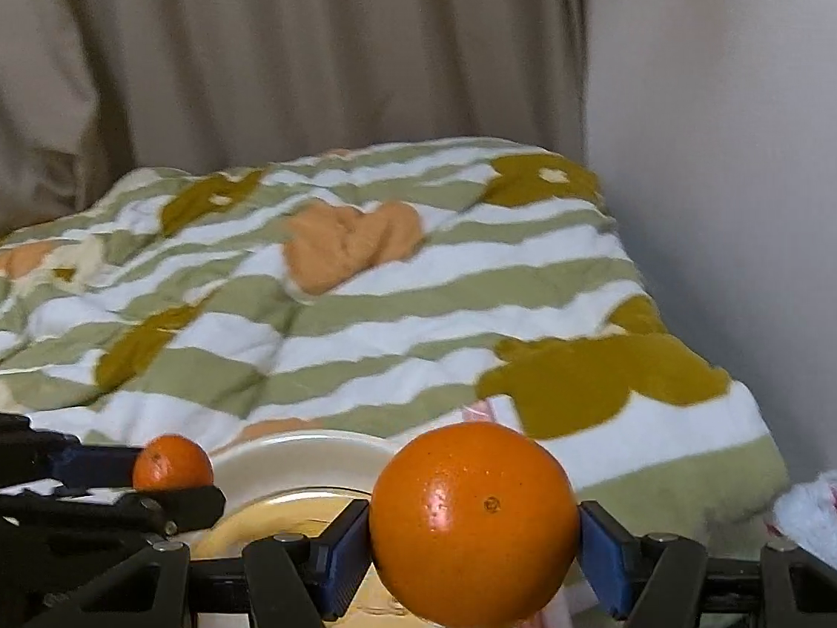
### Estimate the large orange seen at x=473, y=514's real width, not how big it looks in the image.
4.9 centimeters

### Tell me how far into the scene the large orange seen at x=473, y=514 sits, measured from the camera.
11.7 centimeters

